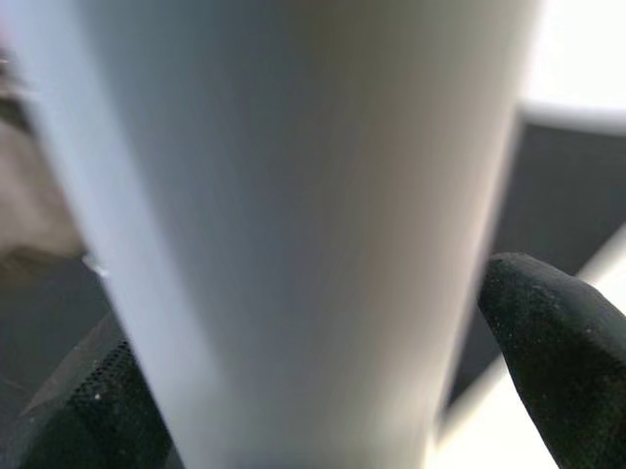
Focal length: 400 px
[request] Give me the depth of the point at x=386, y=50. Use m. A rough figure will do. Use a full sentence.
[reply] The point at x=386, y=50 lies at roughly 0.04 m from the camera.
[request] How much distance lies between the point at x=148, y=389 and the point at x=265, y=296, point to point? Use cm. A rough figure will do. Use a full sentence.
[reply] The Euclidean distance from the point at x=148, y=389 to the point at x=265, y=296 measures 3 cm.
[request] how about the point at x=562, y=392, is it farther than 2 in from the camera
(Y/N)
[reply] Y
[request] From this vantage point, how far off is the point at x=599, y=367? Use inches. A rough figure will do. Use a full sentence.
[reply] In this image, the depth of the point at x=599, y=367 is roughly 2 in.
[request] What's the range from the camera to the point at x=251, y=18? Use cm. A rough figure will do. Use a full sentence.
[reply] The camera sees the point at x=251, y=18 at a depth of 4 cm.
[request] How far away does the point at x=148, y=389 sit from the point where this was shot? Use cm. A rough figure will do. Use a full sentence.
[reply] The point at x=148, y=389 lies at roughly 6 cm from the camera.
